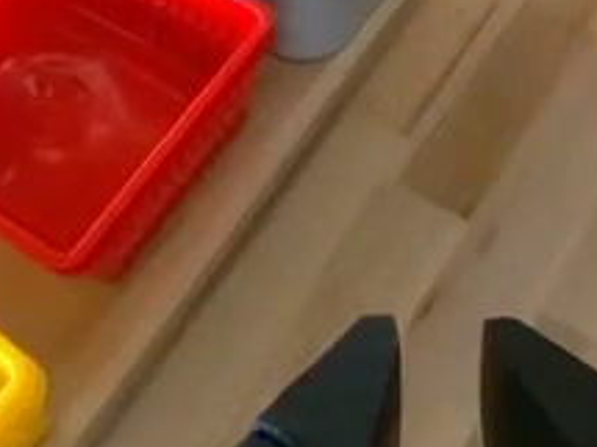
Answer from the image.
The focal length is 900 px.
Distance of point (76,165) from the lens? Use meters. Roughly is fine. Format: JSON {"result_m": 0.38}
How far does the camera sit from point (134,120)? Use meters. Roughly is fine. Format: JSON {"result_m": 0.39}
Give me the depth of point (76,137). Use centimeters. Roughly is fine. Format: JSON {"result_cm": 39}
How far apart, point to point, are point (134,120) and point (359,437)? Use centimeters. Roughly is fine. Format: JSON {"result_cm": 33}
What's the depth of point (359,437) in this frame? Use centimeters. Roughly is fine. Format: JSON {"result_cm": 7}
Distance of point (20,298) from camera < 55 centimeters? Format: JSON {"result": true}
